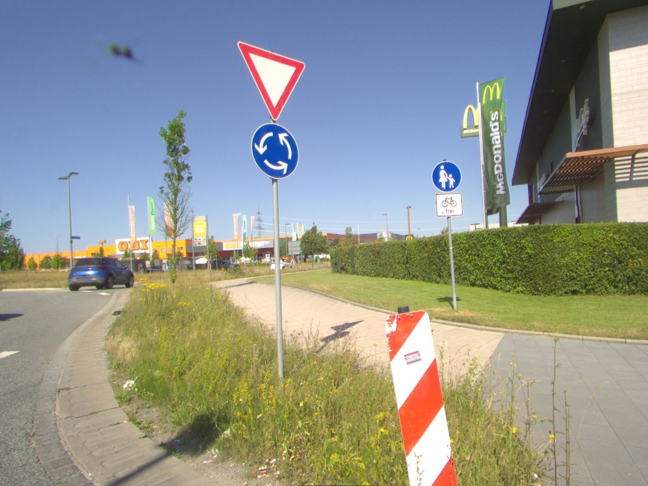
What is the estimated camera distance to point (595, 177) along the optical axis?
53.1 feet

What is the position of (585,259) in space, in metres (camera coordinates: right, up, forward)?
(6.06, -0.36, 9.00)

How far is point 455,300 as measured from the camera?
9.78m

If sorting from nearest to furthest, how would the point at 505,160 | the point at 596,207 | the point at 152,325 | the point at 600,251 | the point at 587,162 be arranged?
the point at 152,325 < the point at 600,251 < the point at 587,162 < the point at 596,207 < the point at 505,160

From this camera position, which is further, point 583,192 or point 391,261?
point 583,192

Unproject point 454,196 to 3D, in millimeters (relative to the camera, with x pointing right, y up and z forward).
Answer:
(2576, 883, 7766)

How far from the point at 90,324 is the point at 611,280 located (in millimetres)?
11907

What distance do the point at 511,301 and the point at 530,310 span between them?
1.47m

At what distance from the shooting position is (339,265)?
79.1 feet

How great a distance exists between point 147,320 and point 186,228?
687cm

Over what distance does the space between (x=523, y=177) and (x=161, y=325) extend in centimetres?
4529

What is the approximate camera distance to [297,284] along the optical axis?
51.6ft

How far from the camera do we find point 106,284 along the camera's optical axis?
784 inches

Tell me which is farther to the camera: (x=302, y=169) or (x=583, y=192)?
(x=583, y=192)

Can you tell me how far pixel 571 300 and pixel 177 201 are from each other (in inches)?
488

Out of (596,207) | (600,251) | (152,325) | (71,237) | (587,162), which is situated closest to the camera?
(152,325)

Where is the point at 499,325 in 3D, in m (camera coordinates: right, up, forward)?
(2.93, -1.32, 6.51)

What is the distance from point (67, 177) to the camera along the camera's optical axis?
2706cm

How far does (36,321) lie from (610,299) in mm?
12741

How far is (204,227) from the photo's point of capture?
173 feet

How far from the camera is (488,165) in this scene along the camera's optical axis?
2169 centimetres

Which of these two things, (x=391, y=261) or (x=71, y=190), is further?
(x=71, y=190)

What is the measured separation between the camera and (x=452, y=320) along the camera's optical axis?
23.6 feet
